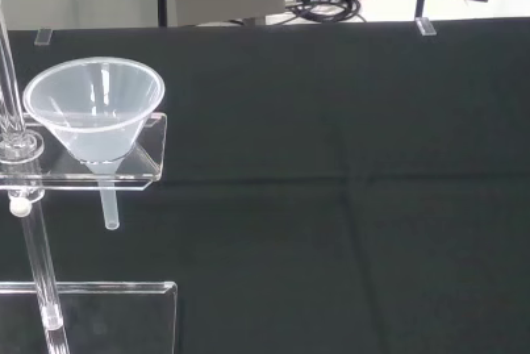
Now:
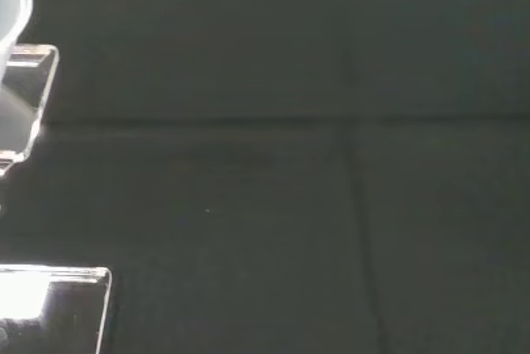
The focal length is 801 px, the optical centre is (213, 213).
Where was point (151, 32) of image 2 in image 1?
[184, 117]
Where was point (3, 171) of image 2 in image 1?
[142, 187]
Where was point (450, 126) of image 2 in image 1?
[417, 183]
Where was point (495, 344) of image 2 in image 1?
[459, 328]
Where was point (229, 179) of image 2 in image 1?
[256, 221]
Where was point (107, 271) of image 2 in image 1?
[173, 284]
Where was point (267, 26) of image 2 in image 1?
[273, 113]
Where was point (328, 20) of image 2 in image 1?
[319, 108]
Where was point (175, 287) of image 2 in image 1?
[224, 295]
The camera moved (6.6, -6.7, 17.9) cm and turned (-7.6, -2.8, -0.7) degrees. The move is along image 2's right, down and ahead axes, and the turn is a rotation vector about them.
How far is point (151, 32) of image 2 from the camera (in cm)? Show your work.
Same point in image 1: (184, 117)
Lens distortion: small
Corrected for the turn = (184, 117) rotated by (7.6, 2.8, 0.7) degrees = (225, 7)
Disparity in x = 225 - 151 = 74 px
Pixels from centre = 225 - 213 = 12 px
Depth = (focal length × move right - pixels from centre × move ahead) / disparity = (801 × 6.6 - 12 × 17.9) / 74 = (5286.6 - 214.8) / 74 = 5071.8 / 74 = 68.5 cm
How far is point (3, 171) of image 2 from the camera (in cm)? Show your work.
Same point in image 1: (142, 187)
Lens distortion: small
Corrected for the turn = (142, 187) rotated by (7.6, 2.8, 0.7) degrees = (182, 79)
Disparity in x = 182 - 3 = 179 px
Pixels from centre = 182 - 213 = -31 px
Depth = (focal length × move right - pixels from centre × move ahead) / disparity = (801 × 6.6 - (-31) × 17.9) / 179 = (5286.6 - (-554.9)) / 179 = 5841.5 / 179 = 32.6 cm
